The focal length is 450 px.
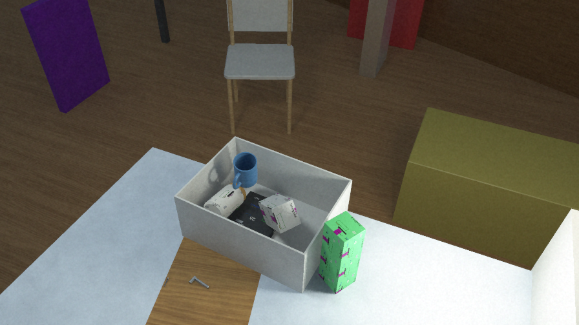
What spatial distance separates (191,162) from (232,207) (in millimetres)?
334

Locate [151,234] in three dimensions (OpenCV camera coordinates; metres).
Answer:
(-0.410, 0.214, 1.350)

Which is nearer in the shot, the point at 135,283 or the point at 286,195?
the point at 135,283

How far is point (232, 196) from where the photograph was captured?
1345mm

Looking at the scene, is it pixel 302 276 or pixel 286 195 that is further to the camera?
pixel 286 195

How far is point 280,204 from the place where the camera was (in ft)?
4.05

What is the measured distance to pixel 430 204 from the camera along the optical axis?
2.34 meters

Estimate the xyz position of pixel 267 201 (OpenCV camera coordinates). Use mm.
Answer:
(-64, 113, 1312)

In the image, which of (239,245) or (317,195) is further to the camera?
(317,195)

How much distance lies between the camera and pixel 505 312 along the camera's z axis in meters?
1.19

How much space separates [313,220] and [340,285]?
0.833ft

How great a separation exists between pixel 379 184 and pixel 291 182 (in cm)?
143.0

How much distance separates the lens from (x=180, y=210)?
4.146ft

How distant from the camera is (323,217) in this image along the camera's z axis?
1.41 metres

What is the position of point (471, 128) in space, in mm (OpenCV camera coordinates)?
(973, -181, 2430)

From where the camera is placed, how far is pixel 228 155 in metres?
1.43

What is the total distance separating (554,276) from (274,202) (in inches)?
28.42

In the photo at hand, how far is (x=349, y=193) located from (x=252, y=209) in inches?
11.94

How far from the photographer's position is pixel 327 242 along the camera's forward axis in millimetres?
1137

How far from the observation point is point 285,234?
1.36 meters

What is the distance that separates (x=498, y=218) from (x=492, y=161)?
0.28 m

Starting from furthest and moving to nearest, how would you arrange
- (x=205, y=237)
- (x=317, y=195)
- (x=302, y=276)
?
(x=317, y=195) > (x=205, y=237) > (x=302, y=276)

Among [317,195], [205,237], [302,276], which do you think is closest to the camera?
[302,276]
